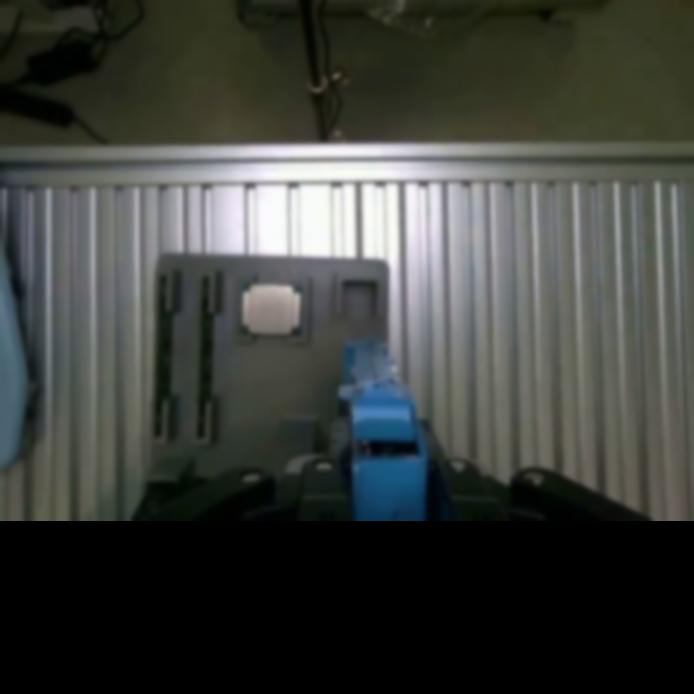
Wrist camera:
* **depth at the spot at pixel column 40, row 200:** 38.1 cm
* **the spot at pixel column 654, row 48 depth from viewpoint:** 125.6 cm
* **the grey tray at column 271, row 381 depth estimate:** 37.3 cm
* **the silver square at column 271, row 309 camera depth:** 36.3 cm
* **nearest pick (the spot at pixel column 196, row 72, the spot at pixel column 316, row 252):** the spot at pixel column 316, row 252
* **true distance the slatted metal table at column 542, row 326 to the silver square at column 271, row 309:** 24.6 cm
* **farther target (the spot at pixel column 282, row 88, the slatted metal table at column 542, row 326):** the spot at pixel column 282, row 88
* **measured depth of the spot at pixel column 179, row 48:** 122.5 cm
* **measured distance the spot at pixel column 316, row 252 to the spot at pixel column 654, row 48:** 143.2 cm
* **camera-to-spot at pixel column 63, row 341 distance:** 37.8 cm
